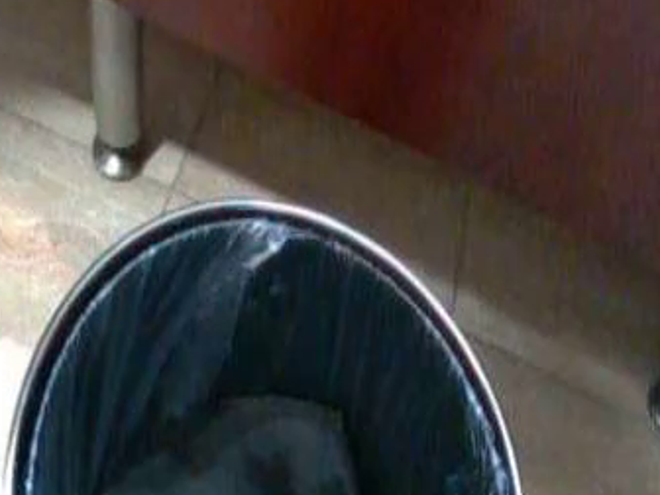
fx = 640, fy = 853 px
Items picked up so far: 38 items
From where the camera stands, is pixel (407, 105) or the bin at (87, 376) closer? Looks like the bin at (87, 376).
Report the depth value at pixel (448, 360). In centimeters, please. It's roughly 32.8 cm from the lens.
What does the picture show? A round bin with a dark plastic liner stands on a tiled floor beside reddish-brown furniture with a metal leg.
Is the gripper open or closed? Can't tell, no gripper visible
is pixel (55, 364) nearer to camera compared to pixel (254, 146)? Yes
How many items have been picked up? 38 items have been picked up so far.
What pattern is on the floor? Tiled
